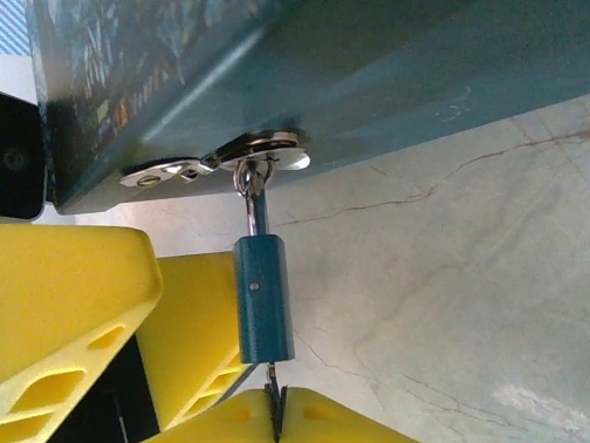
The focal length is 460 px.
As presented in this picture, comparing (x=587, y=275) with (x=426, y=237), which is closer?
(x=587, y=275)

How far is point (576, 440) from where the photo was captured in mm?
91

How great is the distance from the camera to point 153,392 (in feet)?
0.45

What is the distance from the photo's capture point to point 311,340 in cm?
16.5

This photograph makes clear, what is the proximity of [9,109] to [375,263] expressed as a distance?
0.13m

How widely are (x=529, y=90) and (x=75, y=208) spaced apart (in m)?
0.12

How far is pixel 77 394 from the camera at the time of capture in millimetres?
87

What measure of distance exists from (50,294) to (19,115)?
0.349ft

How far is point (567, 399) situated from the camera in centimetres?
9.2

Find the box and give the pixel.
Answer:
(427, 53)

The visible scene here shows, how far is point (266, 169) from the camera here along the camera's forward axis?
0.315 feet

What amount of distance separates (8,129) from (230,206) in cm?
9.2

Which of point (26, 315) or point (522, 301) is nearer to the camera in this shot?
point (26, 315)

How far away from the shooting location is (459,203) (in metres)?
0.11

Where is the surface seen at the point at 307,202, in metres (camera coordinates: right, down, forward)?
(0.004, -0.007, 0.159)

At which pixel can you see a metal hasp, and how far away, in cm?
(217, 159), 9.5 cm

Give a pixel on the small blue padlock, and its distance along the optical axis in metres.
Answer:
(261,299), 0.088 metres

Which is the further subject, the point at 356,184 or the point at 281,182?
the point at 281,182

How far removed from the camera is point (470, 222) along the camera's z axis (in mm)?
107

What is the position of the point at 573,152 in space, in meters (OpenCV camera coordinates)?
(0.051, -0.013, 0.088)

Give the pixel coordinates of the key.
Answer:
[274,382]
